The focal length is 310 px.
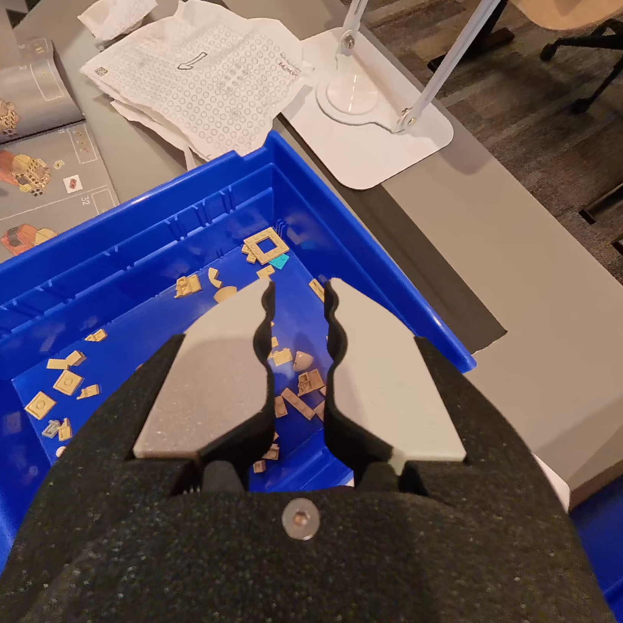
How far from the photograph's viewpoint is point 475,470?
0.06 metres

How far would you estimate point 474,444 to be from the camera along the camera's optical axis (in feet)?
0.22

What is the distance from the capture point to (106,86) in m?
0.33

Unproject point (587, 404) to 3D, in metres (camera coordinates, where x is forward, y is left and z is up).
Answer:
(0.294, -0.249, -0.084)

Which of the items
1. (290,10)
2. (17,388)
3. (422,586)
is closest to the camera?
(422,586)

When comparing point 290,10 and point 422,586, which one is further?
point 290,10

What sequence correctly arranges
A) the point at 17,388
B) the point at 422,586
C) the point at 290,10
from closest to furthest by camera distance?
the point at 422,586
the point at 17,388
the point at 290,10

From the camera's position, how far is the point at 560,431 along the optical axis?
284 millimetres

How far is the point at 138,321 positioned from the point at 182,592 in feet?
0.88

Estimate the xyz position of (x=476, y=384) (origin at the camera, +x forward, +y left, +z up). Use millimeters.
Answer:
(290, -149, -66)

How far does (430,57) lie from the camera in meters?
1.61

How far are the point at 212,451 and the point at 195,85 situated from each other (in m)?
0.37

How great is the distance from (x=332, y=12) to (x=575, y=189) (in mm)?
1562

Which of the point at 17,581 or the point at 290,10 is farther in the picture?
the point at 290,10

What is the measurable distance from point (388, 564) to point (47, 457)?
297 mm

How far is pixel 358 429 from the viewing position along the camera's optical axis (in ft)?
0.23

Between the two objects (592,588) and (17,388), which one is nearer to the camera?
(592,588)

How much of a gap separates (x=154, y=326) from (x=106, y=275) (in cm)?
6.2

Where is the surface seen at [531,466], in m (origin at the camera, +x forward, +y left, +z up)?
(0.064, -0.043, -0.031)

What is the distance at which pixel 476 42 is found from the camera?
159.3 centimetres

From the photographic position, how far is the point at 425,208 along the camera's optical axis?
341mm

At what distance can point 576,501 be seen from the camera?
1.085ft

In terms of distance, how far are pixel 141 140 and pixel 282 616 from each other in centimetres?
41.1
